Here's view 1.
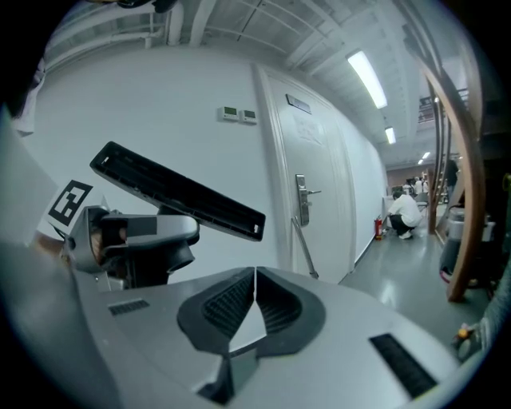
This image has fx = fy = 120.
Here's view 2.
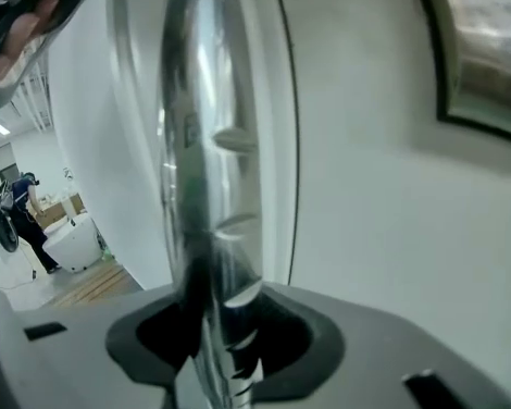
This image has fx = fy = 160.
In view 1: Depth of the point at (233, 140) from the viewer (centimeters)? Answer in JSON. {"result_cm": 54.5}
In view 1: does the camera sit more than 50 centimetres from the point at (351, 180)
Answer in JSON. {"result": true}
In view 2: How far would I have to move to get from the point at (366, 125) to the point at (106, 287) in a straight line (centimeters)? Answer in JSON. {"result_cm": 159.1}
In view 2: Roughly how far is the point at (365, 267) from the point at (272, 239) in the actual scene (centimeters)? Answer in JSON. {"result_cm": 6.4}
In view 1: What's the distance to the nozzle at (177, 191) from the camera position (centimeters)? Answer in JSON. {"result_cm": 13.8}
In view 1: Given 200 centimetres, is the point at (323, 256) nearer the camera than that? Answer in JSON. {"result": true}
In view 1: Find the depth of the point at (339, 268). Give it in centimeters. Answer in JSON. {"result_cm": 100.8}
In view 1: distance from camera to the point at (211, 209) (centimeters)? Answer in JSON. {"result_cm": 16.0}
